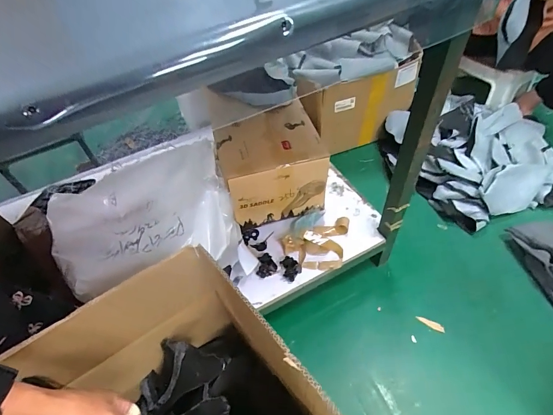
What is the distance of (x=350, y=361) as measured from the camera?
88.0 cm

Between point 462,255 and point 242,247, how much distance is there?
68.9cm

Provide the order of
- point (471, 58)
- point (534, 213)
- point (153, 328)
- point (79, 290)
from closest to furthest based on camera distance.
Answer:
point (153, 328) → point (79, 290) → point (534, 213) → point (471, 58)

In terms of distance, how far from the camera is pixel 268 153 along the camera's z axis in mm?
871

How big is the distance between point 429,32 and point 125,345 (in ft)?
2.31

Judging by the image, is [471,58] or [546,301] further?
[471,58]

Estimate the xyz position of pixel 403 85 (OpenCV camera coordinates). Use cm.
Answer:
(45.4, -43.6, 118.2)

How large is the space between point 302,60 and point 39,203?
98.3 cm

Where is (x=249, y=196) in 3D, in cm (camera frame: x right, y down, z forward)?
(-6.9, -2.9, 85.1)

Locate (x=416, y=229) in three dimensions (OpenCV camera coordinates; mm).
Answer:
(463, 71, 1095)

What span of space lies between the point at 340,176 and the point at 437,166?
35.3cm

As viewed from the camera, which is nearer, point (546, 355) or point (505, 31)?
point (546, 355)

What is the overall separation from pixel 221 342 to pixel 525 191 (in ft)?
3.55

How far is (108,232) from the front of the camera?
2.661ft

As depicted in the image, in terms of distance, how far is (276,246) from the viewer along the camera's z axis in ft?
3.00

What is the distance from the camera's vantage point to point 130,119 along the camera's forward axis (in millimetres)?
1658

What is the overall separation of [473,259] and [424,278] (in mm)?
168

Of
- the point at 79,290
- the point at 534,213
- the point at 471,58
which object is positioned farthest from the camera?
the point at 471,58

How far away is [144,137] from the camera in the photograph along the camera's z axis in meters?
1.49

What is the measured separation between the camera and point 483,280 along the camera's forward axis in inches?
37.64

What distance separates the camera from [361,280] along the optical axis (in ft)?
3.31

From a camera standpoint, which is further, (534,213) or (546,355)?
(534,213)

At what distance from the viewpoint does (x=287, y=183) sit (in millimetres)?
852
